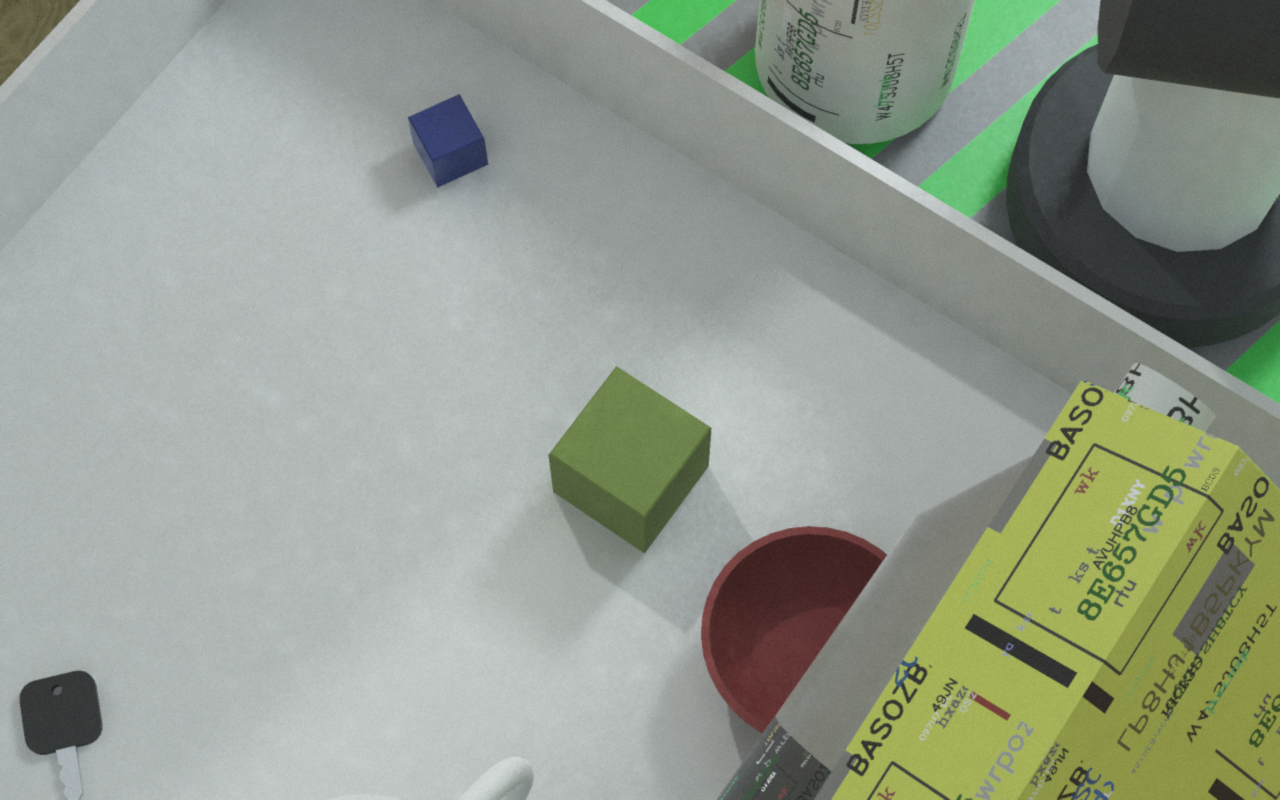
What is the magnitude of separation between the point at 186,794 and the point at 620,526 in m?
0.184

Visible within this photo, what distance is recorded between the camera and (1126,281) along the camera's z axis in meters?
0.791

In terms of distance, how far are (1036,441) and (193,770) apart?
33.8 centimetres

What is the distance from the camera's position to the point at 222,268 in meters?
0.830

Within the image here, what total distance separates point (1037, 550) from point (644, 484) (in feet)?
0.738

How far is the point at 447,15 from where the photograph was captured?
873 millimetres

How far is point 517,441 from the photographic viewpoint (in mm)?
802

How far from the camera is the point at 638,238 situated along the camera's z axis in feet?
2.736

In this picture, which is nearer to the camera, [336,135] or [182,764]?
[182,764]

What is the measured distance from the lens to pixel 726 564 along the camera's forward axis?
0.751m

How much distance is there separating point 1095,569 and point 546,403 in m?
0.314

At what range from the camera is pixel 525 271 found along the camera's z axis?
2.719 feet

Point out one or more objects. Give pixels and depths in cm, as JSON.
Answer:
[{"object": "cube", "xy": [630, 459], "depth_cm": 75.4}]

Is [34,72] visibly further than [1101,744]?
Yes

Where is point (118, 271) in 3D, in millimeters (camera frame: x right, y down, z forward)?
(-207, -51, 829)

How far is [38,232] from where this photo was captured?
2.742 feet

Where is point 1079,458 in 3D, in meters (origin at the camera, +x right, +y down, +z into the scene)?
(0.117, 0.016, 0.555)

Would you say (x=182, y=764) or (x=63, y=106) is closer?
(x=182, y=764)
